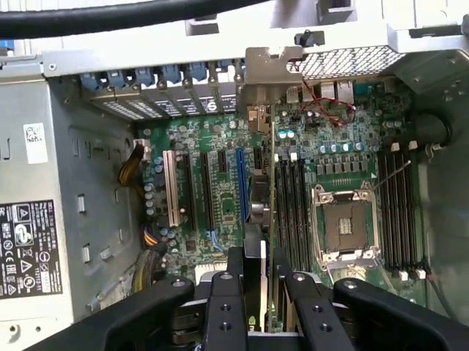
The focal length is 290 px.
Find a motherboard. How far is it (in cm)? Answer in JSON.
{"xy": [349, 221], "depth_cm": 33.6}
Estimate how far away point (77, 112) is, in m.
0.219
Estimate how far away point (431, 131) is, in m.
0.307
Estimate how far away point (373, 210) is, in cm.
33.6
